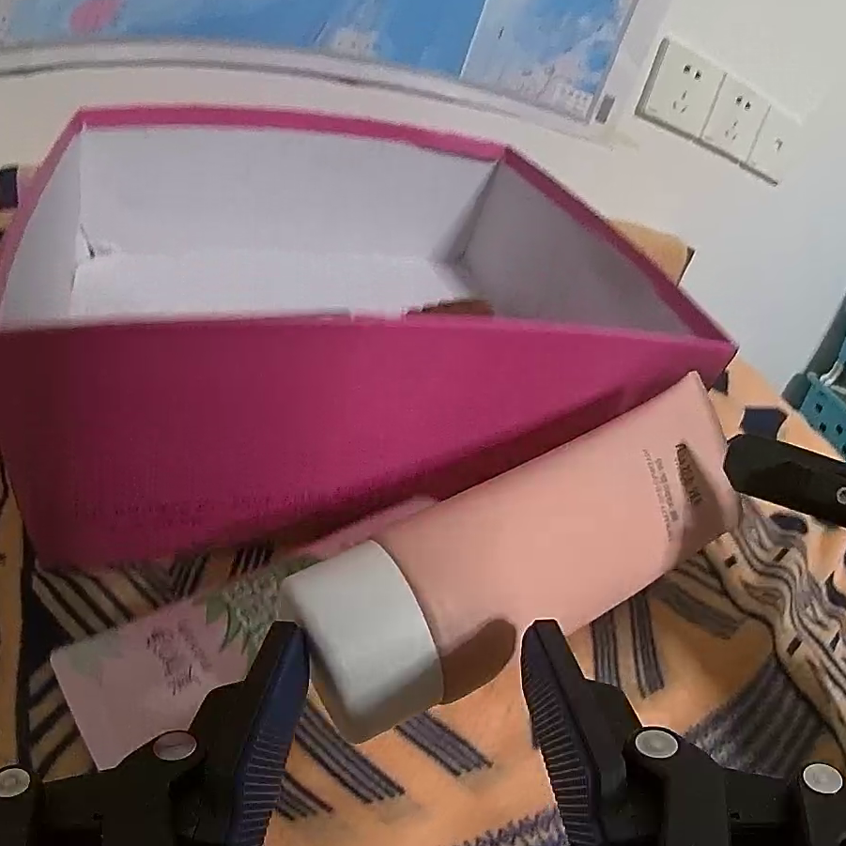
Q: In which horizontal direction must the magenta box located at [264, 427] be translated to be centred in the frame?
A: right
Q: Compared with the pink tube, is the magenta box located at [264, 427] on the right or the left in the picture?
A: left
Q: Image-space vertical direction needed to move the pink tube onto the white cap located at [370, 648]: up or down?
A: down
